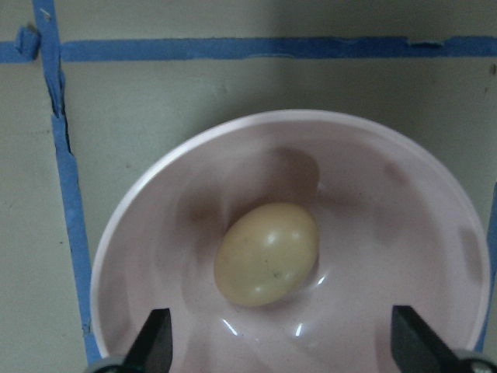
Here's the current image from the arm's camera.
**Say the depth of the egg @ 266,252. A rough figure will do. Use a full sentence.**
From the viewpoint of this photo, the egg @ 266,252 is 0.17 meters away.

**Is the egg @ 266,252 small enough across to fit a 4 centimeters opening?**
no

